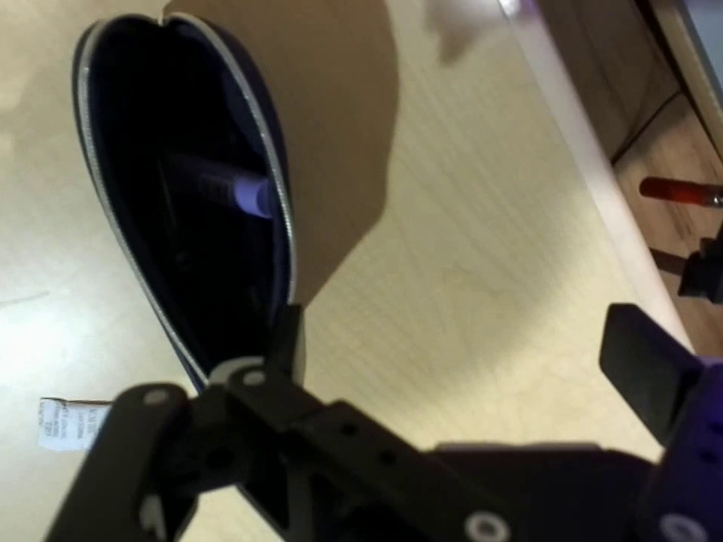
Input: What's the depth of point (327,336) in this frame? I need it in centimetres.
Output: roughly 35.6 centimetres
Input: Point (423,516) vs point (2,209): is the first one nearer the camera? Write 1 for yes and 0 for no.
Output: 1
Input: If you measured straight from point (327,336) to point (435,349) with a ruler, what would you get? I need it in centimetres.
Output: roughly 7.4 centimetres
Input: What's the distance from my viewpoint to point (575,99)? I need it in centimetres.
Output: roughly 34.3 centimetres
